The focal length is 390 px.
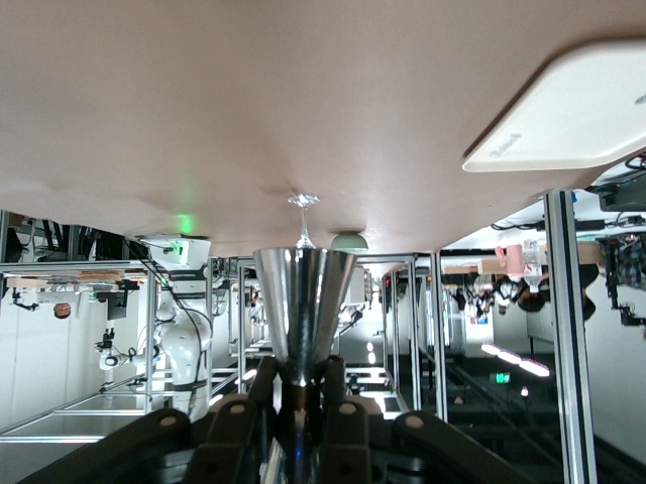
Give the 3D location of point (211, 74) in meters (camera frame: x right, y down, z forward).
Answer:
(-0.103, -0.155, 0.349)

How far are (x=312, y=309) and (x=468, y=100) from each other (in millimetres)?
357

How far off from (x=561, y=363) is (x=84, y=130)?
882mm

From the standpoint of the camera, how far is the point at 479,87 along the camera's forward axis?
0.38 m

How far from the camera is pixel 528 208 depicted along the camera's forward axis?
0.99 meters

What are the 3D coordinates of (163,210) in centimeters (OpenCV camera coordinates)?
(-37.6, -8.4, 89.8)

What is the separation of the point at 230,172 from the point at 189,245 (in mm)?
738

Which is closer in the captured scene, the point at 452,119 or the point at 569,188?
the point at 452,119

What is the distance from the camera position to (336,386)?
135 mm

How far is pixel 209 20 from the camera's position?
10.99 inches

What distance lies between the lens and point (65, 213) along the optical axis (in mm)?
907

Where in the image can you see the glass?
(302, 216)

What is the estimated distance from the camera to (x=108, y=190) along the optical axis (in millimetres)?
719

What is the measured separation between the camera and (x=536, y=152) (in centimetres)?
56.4

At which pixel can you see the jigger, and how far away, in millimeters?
[302, 312], 134 millimeters

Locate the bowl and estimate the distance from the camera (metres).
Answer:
[349,243], 1.294 metres

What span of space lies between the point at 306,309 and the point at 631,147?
599 millimetres

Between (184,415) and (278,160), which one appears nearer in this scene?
(184,415)

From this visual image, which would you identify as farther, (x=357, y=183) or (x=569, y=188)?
(x=569, y=188)

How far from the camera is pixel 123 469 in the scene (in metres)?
0.09
